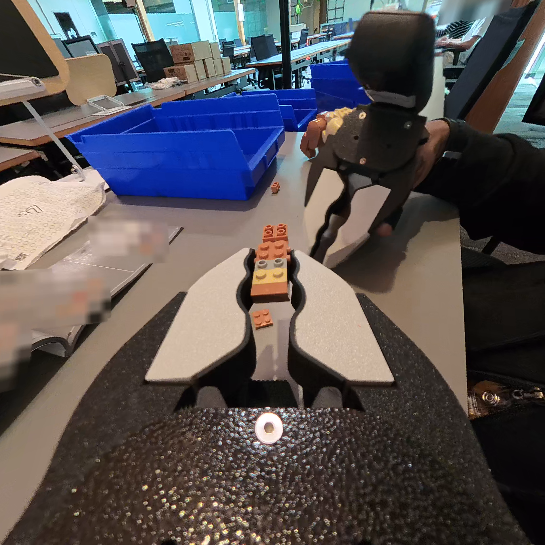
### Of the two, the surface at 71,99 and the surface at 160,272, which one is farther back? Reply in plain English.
That would be the surface at 71,99.

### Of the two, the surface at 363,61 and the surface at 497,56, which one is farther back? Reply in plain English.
That would be the surface at 497,56.

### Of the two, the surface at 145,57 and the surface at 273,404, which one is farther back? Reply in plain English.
That would be the surface at 145,57.

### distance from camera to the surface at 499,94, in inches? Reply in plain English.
About 44.7 inches.

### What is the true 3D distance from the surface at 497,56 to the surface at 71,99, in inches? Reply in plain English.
About 82.7 inches apart.

